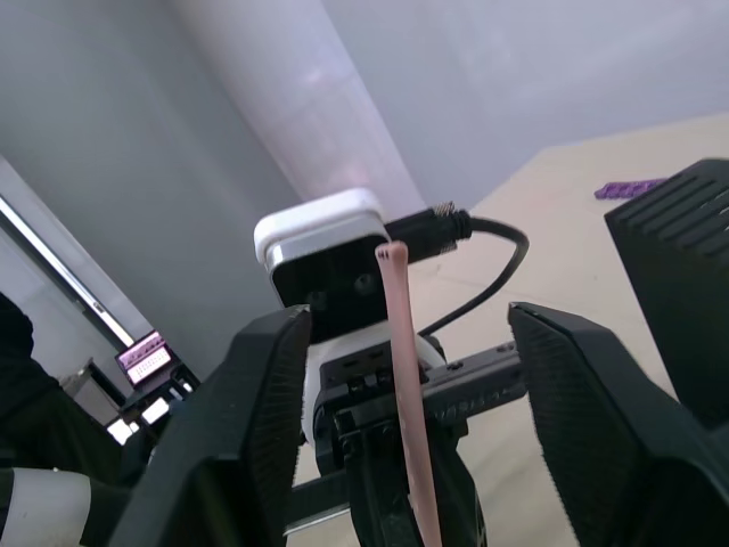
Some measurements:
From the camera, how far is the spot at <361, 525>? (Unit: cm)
11.2 cm.
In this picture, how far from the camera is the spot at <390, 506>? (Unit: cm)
11.2 cm.
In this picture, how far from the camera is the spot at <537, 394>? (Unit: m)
0.088 m.
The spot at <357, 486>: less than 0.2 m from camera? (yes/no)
Yes.
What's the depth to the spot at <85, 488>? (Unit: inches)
12.5 in.
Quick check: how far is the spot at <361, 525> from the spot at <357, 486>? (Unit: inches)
0.4 in.
